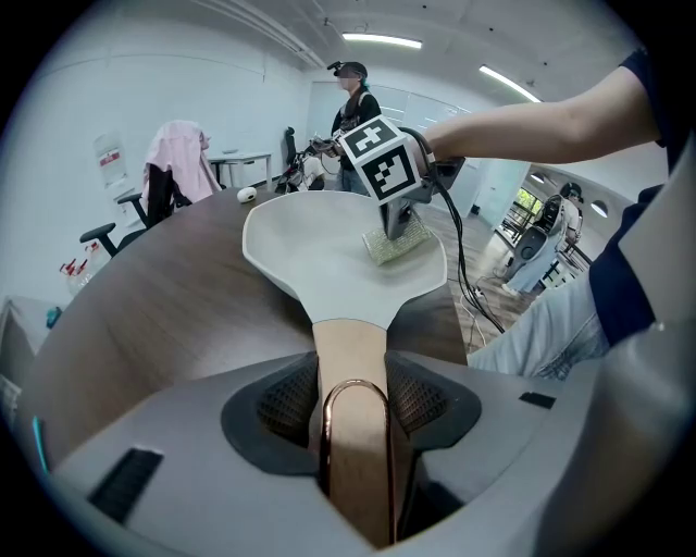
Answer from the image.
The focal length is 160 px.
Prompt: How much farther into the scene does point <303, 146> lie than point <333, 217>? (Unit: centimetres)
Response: 339 cm

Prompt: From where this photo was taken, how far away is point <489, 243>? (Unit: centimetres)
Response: 261 cm

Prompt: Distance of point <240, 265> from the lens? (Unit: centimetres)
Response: 26 cm

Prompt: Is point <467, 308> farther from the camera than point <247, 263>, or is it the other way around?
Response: Point <467, 308>

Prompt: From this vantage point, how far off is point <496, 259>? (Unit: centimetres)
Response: 215 cm

